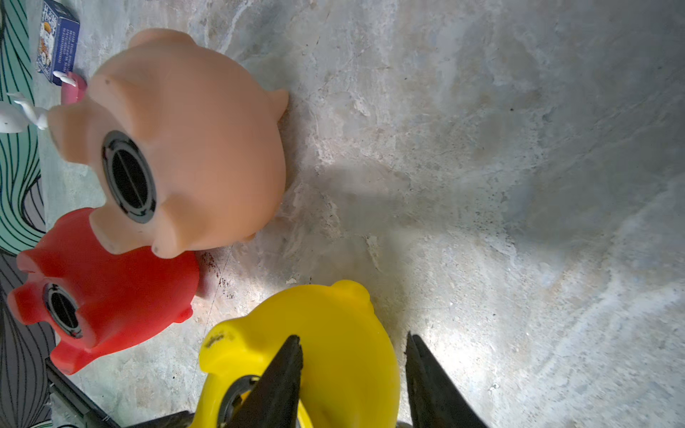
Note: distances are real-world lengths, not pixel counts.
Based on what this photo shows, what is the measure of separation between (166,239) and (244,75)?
91 millimetres

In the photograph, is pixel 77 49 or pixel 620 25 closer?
pixel 620 25

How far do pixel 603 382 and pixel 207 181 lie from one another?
218mm

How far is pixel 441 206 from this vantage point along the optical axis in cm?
14.6

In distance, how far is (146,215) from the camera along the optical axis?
0.411 ft

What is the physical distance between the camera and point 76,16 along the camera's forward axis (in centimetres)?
33.9

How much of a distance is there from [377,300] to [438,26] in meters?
0.16

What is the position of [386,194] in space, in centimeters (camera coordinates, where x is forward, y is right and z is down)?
(16.0, 2.6, -1.0)

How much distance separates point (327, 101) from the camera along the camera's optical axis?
174mm

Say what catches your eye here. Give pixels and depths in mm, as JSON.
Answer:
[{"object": "peach-pink plastic piggy bank", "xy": [207, 148], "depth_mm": 115}]

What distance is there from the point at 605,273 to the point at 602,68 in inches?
3.58

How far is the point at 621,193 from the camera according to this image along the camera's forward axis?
0.11 meters

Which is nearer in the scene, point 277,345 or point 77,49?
point 277,345

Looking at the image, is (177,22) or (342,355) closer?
(342,355)

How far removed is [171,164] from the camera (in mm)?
110

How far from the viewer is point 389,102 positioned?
0.510 ft

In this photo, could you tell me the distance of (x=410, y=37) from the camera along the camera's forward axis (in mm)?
147

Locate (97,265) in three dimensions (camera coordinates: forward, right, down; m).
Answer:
(0.176, -0.184, 0.037)
